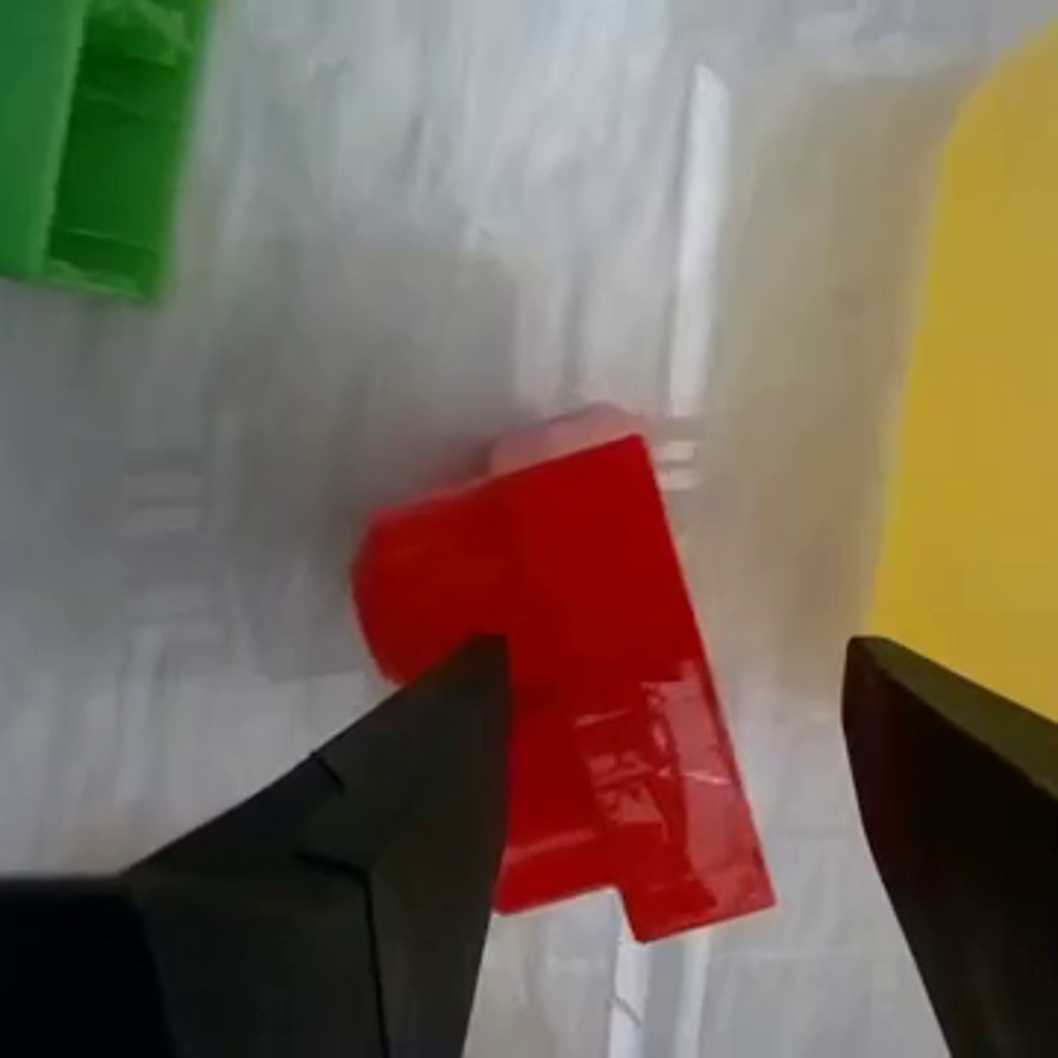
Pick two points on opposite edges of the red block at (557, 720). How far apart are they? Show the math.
Real size ≈ 5.4 cm
Opposite edges: (488, 476), (604, 886)
Size in the image = √((604 - 488)² + (886 - 476)²) = 426 px
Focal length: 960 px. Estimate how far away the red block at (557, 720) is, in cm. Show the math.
Depth = focal length · real size / size in the image = 960 · 5.4 / 426 = 12.2 cm
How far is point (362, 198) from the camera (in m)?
0.132
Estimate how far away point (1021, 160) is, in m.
0.148
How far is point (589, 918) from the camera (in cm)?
15.9
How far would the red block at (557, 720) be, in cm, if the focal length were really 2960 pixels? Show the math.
Depth = focal length · real size / size in the image = 2960 · 5.4 / 426 = 37.5 cm
